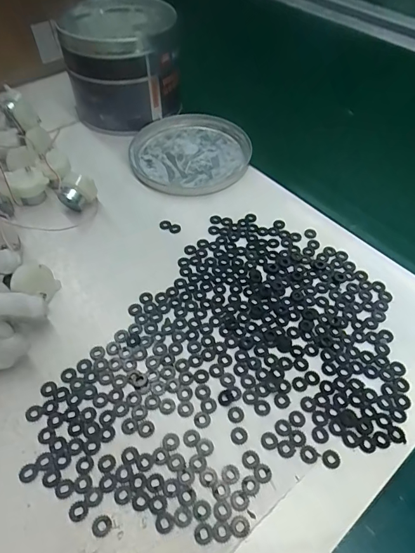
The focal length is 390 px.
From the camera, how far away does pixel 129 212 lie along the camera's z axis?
1.222 feet

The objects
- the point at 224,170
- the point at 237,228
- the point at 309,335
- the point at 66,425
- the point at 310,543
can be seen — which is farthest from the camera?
the point at 224,170

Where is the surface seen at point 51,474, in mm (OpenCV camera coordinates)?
(-94, 119, 235)

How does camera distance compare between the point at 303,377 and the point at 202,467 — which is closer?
the point at 202,467

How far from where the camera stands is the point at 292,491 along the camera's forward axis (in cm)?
23.1

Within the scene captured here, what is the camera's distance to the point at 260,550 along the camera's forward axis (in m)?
0.213

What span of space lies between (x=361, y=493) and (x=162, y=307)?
0.181 m

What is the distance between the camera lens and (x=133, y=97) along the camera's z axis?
41.7cm

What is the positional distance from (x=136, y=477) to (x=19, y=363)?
0.377ft

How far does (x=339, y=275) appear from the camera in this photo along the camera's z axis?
32.9cm

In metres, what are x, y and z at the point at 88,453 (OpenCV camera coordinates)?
(-0.074, 0.110, 0.243)

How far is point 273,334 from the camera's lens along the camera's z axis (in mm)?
295

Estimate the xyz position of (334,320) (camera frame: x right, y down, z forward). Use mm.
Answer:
(98, 34, 302)

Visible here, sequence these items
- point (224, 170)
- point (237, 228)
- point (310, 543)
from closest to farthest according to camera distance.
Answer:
1. point (310, 543)
2. point (237, 228)
3. point (224, 170)

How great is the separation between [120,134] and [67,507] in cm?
37.6

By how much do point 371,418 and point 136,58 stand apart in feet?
1.313

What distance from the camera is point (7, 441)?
247 millimetres

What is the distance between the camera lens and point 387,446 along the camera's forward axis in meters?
0.246

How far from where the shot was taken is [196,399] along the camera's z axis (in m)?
0.265

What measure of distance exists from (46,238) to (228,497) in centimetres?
25.8

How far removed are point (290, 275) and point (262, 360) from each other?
8.3 centimetres

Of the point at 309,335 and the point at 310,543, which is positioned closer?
the point at 310,543

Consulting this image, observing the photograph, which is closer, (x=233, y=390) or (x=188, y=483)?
(x=188, y=483)
